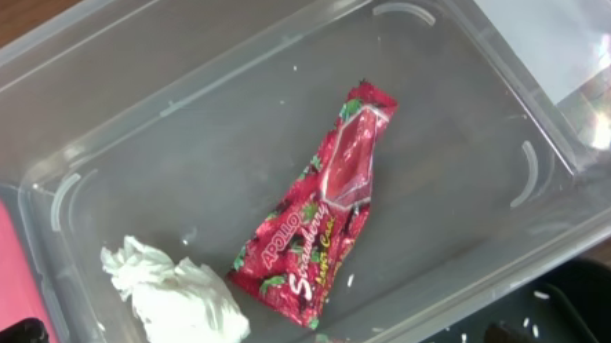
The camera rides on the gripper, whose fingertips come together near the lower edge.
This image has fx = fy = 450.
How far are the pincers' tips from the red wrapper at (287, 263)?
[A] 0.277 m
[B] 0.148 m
[B] 0.148 m
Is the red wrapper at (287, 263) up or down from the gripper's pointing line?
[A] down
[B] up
[A] down
